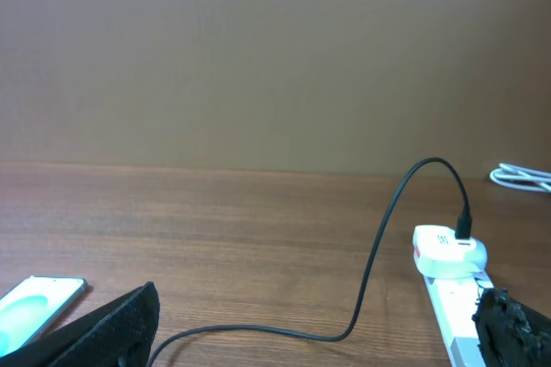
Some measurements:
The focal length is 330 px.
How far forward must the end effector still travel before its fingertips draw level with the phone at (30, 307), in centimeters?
about 16.4 centimeters
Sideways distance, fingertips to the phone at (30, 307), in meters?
left by 0.279 meters
